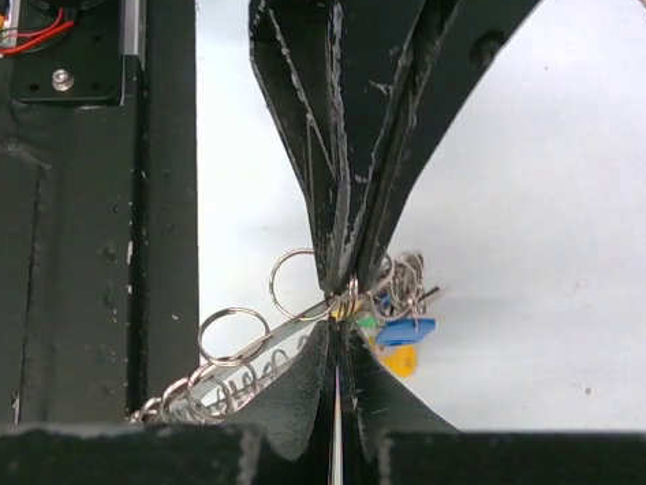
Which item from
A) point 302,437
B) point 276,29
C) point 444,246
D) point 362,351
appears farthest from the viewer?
point 444,246

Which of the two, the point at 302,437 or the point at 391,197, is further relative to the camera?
the point at 391,197

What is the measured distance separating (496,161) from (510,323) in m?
0.120

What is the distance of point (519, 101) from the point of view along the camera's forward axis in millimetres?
410

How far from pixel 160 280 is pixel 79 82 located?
0.154 m

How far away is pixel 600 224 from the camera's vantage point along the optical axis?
379 millimetres

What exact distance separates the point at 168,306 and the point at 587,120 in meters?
0.339

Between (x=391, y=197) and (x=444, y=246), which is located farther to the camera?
(x=444, y=246)

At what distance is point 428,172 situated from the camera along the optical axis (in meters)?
0.384

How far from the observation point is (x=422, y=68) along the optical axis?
0.405 ft

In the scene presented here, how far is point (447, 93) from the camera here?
0.420 feet

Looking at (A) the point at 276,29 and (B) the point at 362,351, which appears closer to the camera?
(B) the point at 362,351

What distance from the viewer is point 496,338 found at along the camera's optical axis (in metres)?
0.345

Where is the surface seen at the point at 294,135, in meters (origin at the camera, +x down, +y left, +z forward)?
(-0.030, 0.008, 0.151)

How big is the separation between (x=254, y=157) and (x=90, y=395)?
18.7cm

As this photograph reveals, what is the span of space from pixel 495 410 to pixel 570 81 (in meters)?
0.266

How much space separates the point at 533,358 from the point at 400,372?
9.0cm

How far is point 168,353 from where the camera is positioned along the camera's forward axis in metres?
0.335

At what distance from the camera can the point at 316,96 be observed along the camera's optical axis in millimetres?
137

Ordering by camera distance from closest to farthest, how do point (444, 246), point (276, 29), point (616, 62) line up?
point (276, 29), point (444, 246), point (616, 62)

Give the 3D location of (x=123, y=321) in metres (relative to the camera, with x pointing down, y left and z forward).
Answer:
(0.050, 0.124, 0.333)

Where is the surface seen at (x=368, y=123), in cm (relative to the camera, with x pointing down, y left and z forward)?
(-2.8, -1.1, 12.9)

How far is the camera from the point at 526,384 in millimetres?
335
